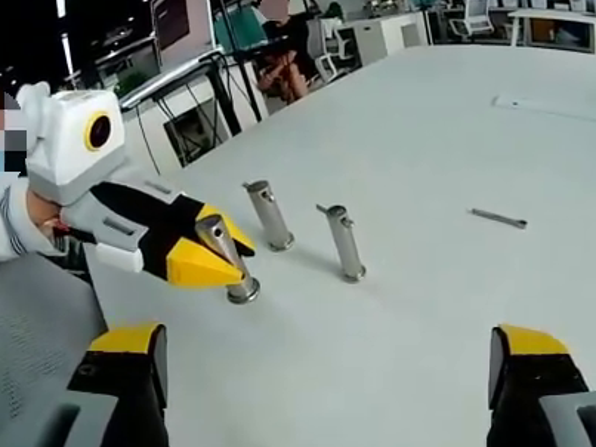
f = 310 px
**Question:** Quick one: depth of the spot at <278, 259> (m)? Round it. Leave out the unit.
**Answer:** 0.28

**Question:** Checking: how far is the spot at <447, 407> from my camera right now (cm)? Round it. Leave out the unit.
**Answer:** 14

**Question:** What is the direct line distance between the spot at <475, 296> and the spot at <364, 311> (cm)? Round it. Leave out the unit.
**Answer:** 8

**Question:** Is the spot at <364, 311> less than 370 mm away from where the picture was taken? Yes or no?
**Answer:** yes

